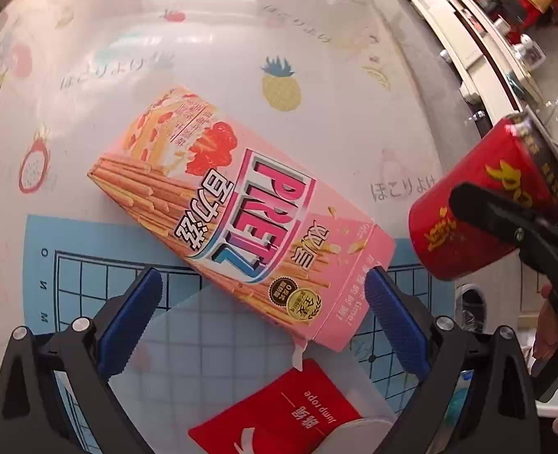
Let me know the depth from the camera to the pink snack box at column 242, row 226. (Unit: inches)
around 4.7 inches
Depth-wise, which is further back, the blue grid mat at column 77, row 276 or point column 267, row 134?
point column 267, row 134
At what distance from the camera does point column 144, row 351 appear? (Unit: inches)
around 4.5 inches
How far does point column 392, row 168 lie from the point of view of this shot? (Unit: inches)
around 7.2 inches
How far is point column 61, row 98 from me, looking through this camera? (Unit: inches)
around 4.7 inches
